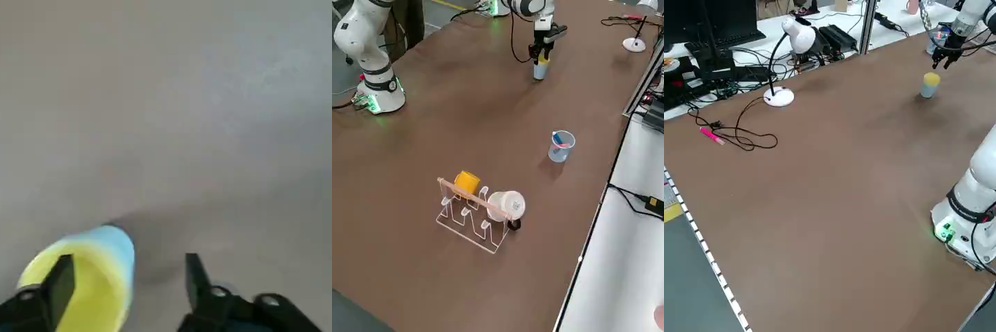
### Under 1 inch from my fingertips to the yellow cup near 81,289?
no

